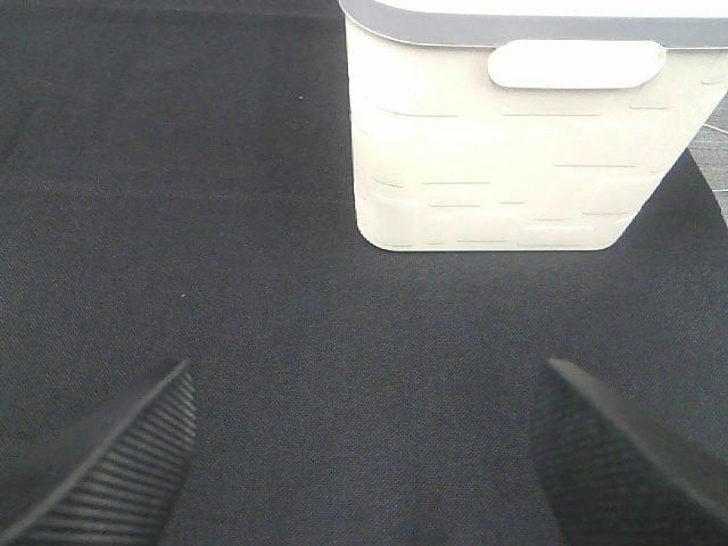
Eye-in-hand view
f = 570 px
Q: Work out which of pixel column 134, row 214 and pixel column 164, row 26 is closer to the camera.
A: Looks like pixel column 134, row 214.
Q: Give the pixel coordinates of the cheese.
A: I can't spot any cheese.
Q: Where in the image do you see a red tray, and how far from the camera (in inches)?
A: No red tray in view, so I can't say.
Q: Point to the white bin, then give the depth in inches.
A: column 490, row 148, 13.8 inches
